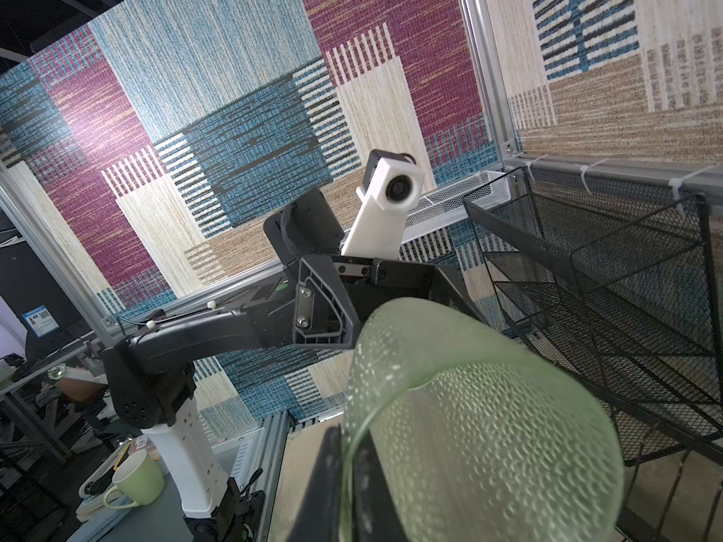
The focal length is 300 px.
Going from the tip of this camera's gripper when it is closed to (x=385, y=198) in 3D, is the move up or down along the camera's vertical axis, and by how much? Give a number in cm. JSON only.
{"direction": "up", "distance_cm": 10.0}

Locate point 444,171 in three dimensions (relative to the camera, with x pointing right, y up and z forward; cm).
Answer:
(18.3, 20.6, 68.6)

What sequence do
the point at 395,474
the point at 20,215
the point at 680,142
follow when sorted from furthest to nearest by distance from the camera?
the point at 20,215, the point at 680,142, the point at 395,474

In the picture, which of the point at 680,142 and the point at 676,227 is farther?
the point at 680,142

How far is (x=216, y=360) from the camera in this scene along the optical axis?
805 mm

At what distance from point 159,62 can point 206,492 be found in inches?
29.30

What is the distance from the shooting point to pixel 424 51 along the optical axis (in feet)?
1.99

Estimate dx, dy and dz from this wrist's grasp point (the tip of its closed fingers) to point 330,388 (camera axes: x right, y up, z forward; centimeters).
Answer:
(-8.4, -26.1, 76.4)

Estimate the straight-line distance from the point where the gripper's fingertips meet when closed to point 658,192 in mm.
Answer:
407

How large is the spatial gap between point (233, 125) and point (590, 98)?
61.5 centimetres

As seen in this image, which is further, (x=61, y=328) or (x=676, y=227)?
(x=61, y=328)

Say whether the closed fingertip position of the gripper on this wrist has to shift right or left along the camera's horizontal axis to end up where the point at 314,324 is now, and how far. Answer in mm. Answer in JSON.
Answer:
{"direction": "left", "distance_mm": 28}

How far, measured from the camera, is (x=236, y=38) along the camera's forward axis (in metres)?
0.57

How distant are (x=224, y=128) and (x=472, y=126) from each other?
0.53 meters

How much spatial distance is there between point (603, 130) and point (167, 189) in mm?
792

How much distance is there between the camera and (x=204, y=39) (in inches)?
22.44

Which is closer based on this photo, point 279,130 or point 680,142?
point 680,142

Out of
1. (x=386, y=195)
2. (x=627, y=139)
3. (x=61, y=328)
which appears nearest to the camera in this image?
(x=386, y=195)

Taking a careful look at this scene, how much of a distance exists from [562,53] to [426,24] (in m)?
0.27

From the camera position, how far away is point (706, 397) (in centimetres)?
38.9

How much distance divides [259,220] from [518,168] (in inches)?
21.36

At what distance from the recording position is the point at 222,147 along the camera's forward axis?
2.080 feet

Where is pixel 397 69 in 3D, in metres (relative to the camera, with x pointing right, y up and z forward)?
(0.071, 0.380, 0.614)

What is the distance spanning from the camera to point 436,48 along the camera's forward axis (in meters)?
0.61

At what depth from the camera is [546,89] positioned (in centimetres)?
50.2

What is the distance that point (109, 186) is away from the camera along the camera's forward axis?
0.64m

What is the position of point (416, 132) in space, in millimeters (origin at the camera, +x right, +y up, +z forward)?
(116, 278, 655)
